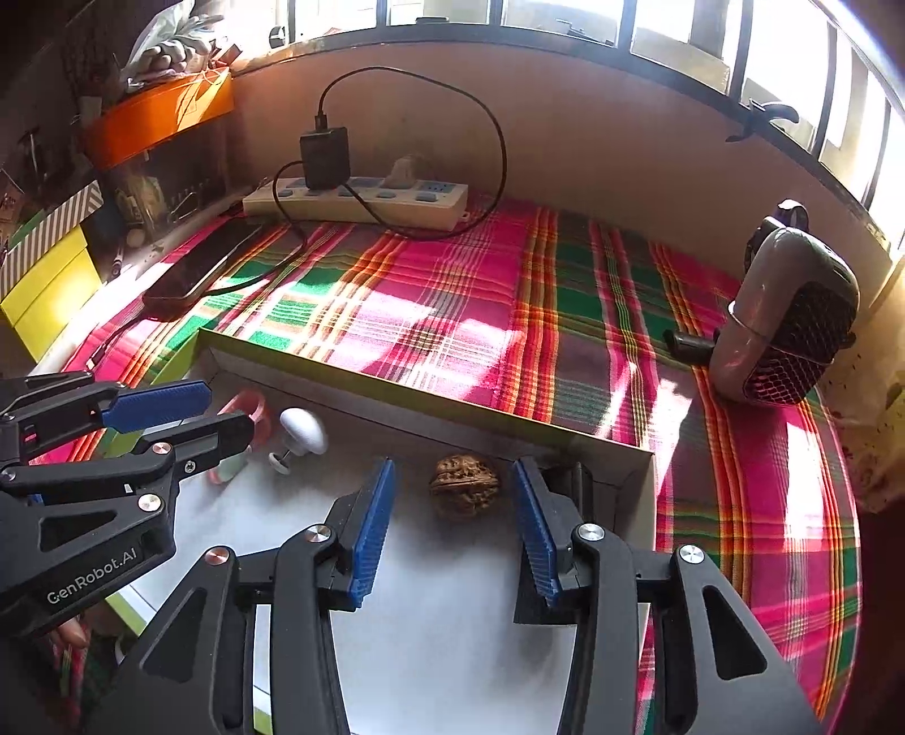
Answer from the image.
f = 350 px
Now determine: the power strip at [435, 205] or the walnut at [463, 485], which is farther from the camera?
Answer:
The power strip.
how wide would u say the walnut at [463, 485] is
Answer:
2.5 cm.
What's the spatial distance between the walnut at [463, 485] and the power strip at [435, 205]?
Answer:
25.8 cm.
